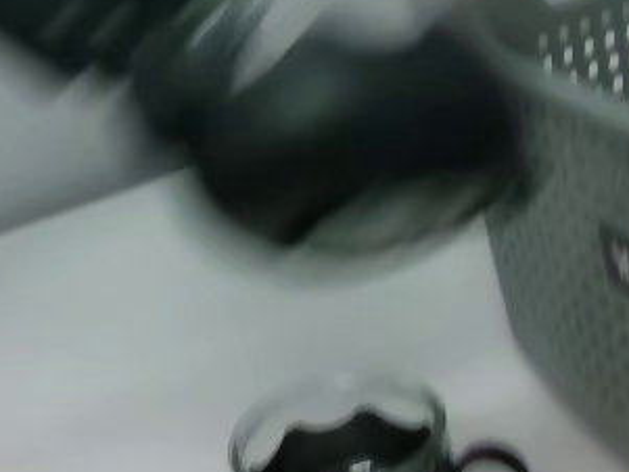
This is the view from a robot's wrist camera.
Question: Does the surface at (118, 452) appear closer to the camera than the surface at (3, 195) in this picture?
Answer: yes

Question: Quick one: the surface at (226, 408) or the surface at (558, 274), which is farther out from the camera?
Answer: the surface at (226, 408)

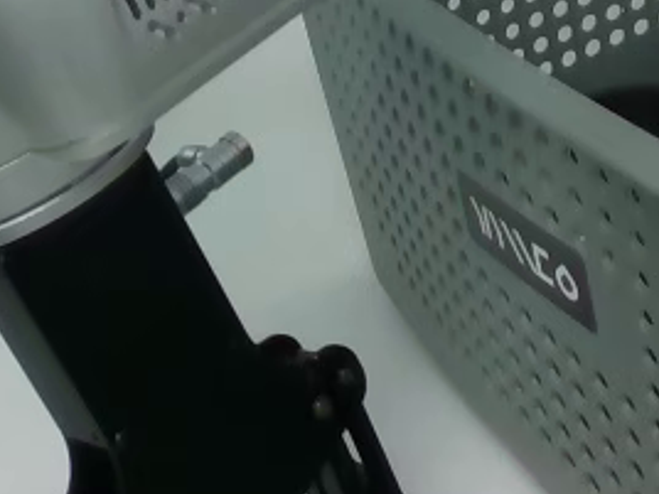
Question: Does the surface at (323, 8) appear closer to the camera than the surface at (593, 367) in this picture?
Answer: no

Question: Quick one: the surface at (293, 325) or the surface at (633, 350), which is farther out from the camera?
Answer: the surface at (293, 325)

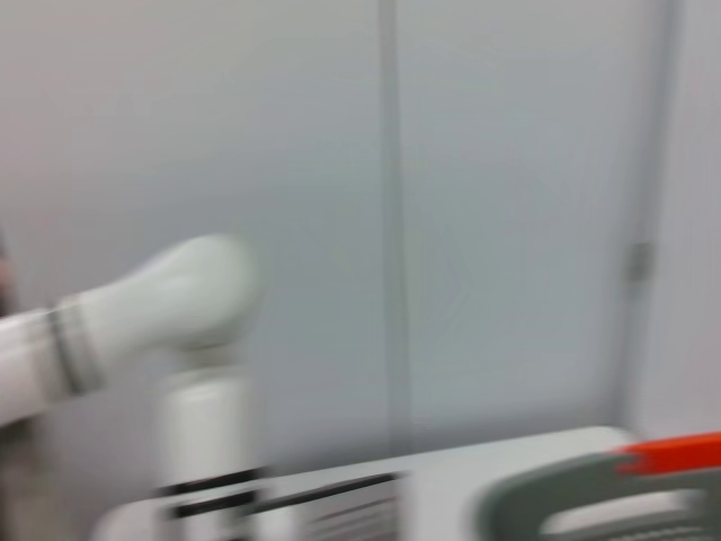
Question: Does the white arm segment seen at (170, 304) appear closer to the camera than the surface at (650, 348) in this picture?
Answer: yes

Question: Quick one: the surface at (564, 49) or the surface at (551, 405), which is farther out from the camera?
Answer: the surface at (551, 405)

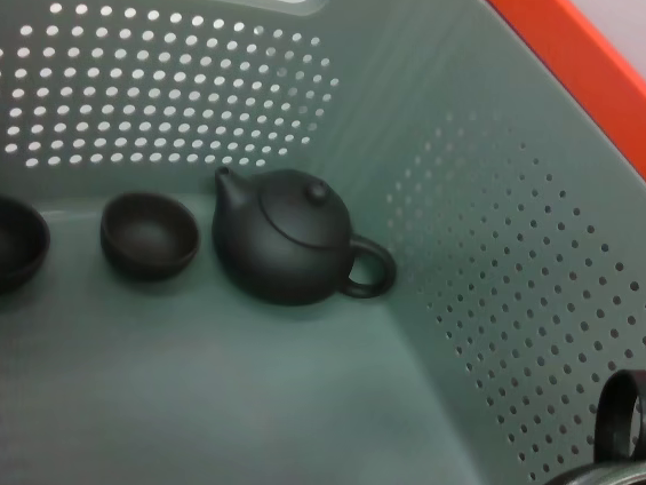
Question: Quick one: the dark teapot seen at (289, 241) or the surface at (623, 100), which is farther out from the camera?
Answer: the dark teapot seen at (289, 241)

